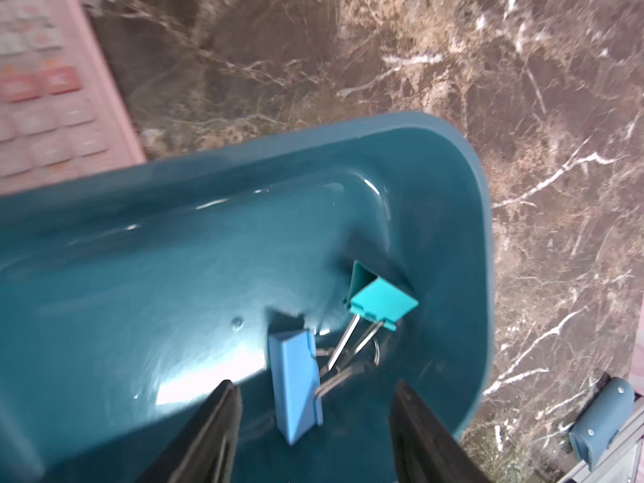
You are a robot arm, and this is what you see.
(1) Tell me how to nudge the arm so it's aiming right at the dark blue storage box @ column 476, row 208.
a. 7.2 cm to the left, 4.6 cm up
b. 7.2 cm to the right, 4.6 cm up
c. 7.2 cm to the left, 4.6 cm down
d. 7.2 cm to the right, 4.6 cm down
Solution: b.
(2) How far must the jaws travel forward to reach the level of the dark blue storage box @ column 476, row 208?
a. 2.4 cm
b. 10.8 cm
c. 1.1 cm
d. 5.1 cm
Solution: d.
